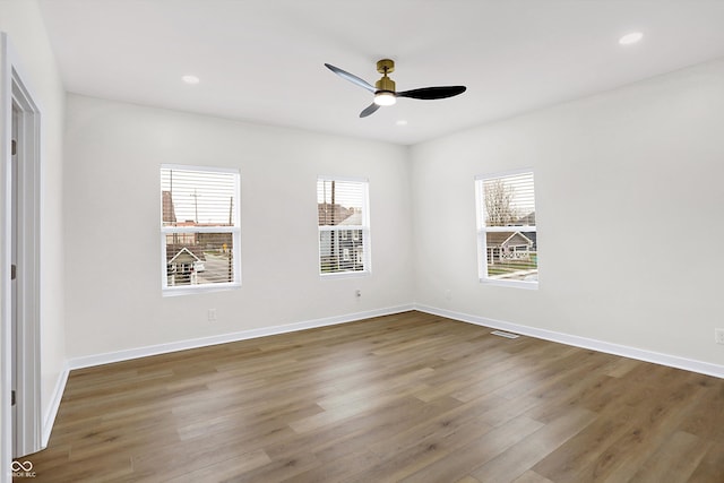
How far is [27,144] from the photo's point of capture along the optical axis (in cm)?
229

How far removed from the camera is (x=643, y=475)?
1958 millimetres

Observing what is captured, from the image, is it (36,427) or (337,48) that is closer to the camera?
(36,427)

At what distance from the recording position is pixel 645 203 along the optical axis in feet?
12.1

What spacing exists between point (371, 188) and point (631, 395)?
4076 millimetres

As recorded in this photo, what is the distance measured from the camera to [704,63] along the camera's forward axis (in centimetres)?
332

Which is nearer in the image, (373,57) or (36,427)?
(36,427)

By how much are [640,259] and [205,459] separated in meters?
4.08

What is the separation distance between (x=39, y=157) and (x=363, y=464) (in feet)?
8.69

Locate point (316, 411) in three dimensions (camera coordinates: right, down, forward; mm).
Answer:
(-329, 1219, 2740)

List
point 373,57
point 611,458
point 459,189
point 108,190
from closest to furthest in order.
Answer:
1. point 611,458
2. point 373,57
3. point 108,190
4. point 459,189

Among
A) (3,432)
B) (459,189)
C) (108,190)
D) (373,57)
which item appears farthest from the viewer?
(459,189)

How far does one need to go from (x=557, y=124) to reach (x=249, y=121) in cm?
365

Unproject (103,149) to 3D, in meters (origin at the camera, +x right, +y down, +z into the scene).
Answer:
(-2.65, -0.94, 3.92)

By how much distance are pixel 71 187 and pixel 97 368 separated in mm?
1801

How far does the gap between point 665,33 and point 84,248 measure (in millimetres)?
5345

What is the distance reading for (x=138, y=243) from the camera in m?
4.09

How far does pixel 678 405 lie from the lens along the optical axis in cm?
273

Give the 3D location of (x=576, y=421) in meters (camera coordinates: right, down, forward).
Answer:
(1.41, 1.19, 2.51)

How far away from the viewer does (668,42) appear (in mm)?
2936

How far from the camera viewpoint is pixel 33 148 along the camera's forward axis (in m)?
2.31

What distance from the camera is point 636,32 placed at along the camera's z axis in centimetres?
278

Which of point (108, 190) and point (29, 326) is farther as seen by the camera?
point (108, 190)
